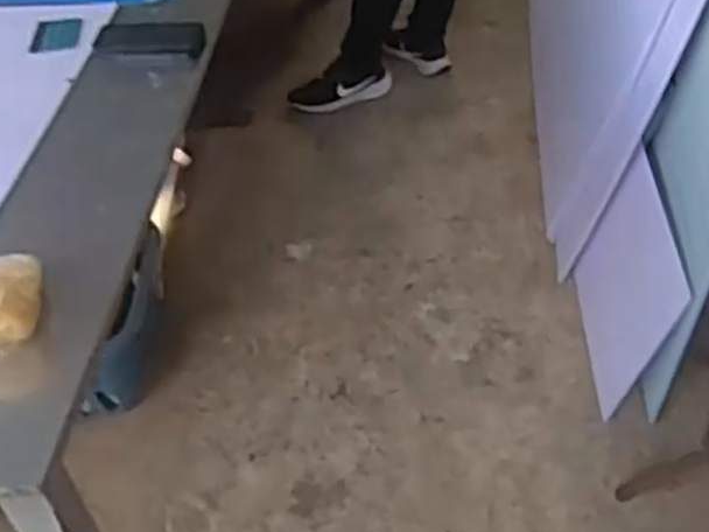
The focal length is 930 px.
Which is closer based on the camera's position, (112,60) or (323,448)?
(112,60)

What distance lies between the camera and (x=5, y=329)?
3.534ft

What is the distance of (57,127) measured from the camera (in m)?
1.364

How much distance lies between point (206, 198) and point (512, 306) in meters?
0.784

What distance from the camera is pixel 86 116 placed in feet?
4.533

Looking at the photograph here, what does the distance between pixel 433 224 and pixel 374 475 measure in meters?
0.690

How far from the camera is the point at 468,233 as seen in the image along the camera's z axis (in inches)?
88.75

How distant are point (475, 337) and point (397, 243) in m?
0.344

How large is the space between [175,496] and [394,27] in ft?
4.741

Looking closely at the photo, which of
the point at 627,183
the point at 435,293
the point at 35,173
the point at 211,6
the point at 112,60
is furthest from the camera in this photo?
the point at 435,293

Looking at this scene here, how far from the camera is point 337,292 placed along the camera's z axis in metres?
2.162

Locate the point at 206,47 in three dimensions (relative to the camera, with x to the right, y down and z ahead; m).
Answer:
(-0.244, -0.367, 1.576)

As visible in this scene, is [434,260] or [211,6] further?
[434,260]

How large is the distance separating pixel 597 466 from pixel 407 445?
1.207 feet

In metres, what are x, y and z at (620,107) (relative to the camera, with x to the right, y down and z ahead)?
(0.580, -0.342, 1.951)

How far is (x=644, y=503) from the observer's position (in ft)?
5.568

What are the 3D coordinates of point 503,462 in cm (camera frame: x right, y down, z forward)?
(28.3, 36.7, 177.7)

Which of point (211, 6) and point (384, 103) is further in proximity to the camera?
point (384, 103)

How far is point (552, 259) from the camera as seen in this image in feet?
7.008

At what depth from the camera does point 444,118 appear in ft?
8.588

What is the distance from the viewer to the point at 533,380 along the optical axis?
193.5 cm

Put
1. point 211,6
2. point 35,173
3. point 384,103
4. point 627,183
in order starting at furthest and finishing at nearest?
point 384,103, point 627,183, point 211,6, point 35,173

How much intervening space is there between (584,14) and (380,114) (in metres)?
0.677
